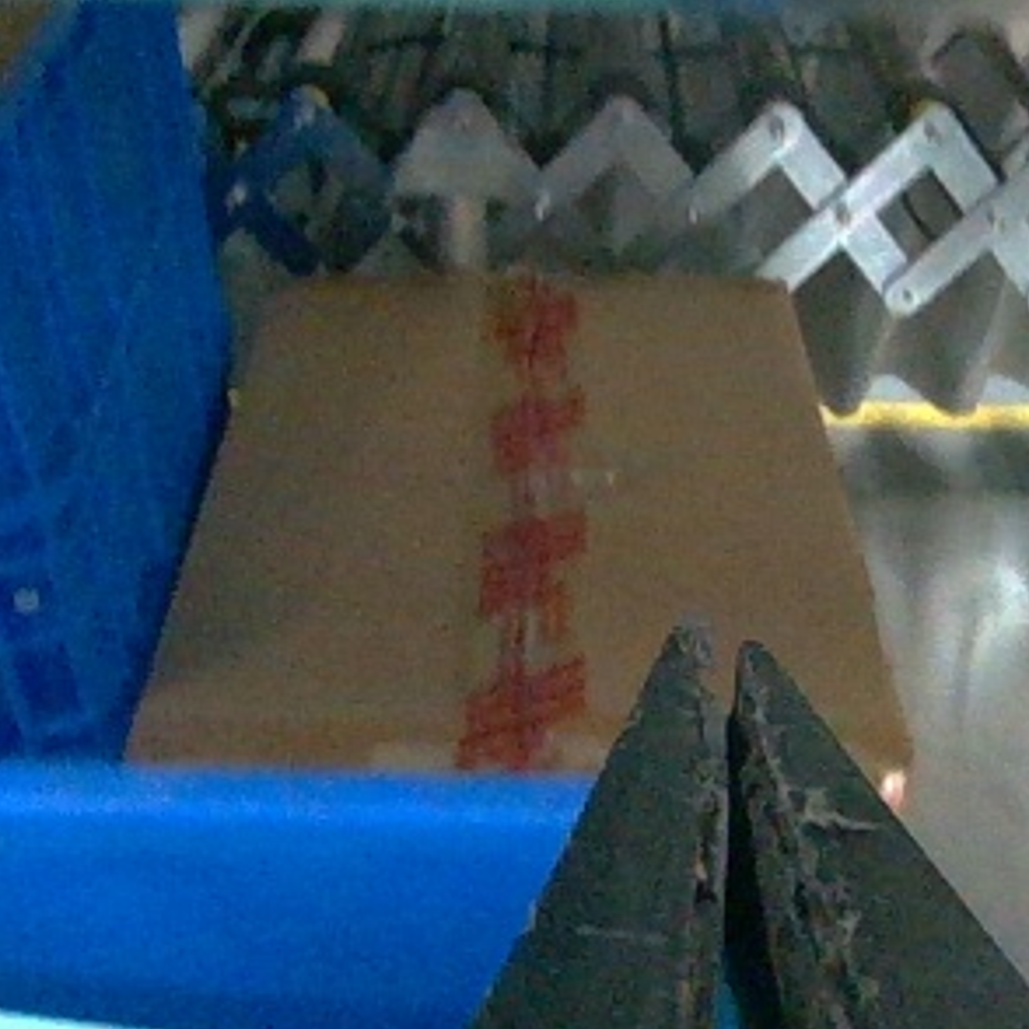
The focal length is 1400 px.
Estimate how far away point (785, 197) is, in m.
1.077
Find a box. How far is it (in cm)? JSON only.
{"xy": [491, 481], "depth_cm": 83.7}
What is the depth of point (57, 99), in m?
0.603
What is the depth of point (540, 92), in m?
1.054
